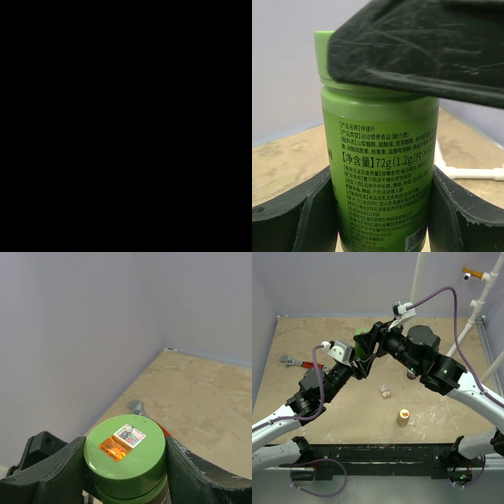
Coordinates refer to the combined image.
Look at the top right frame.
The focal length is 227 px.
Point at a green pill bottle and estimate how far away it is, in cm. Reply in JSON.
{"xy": [380, 157], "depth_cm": 8.3}
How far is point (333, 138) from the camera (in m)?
0.09
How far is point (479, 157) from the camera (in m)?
0.69
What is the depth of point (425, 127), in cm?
8.6
